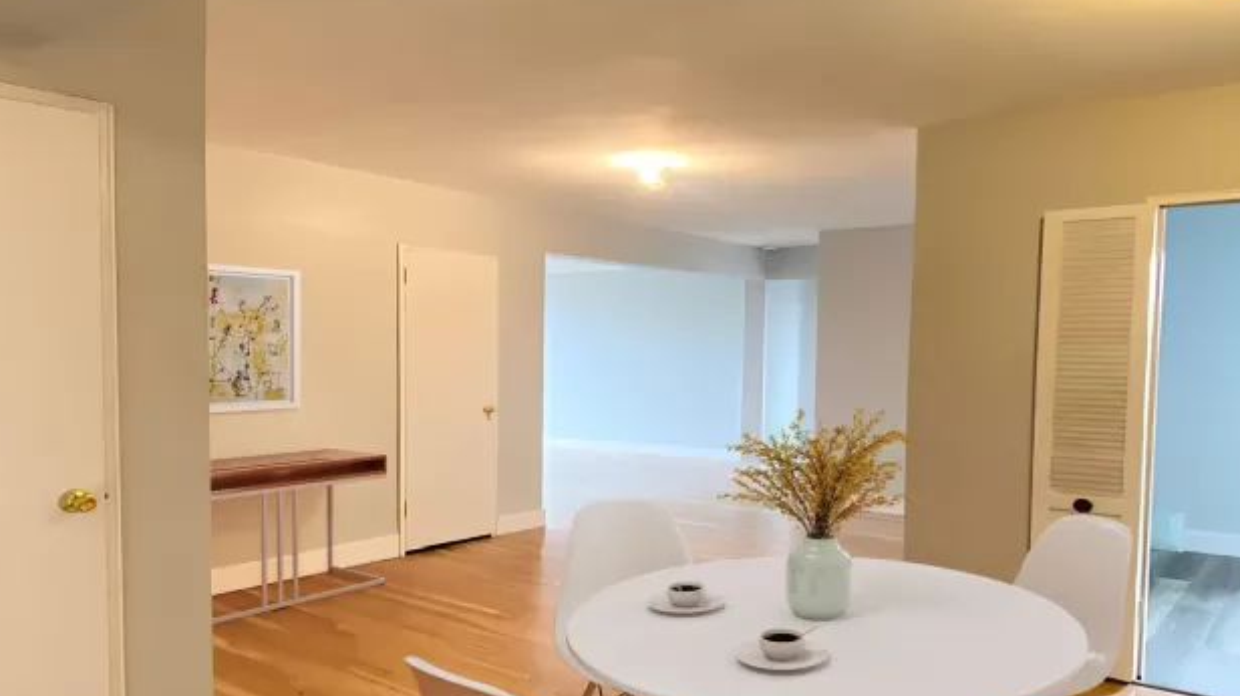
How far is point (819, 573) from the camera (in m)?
2.02
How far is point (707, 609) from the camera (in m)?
2.06
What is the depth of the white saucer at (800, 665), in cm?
168.8
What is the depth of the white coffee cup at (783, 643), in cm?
169.2
